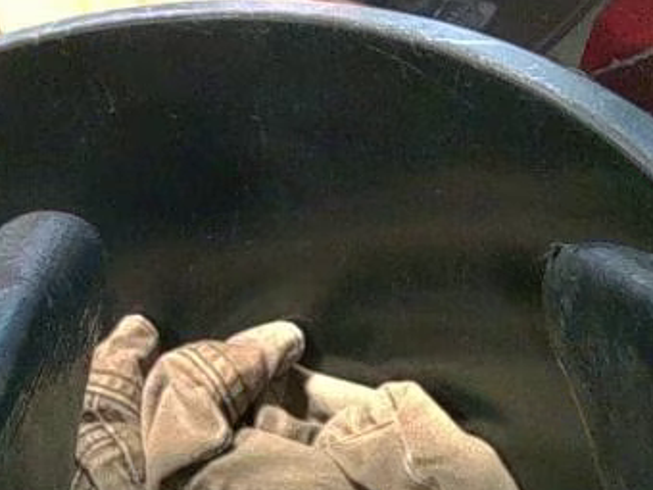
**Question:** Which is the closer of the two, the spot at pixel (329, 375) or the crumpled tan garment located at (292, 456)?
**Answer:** The crumpled tan garment located at (292, 456)

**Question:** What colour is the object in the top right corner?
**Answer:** It is red.

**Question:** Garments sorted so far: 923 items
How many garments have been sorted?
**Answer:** 923 items

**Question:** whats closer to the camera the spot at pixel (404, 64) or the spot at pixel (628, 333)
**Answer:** The spot at pixel (628, 333)

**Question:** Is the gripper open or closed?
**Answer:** The gripper is open.

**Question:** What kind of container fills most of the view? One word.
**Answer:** Tub

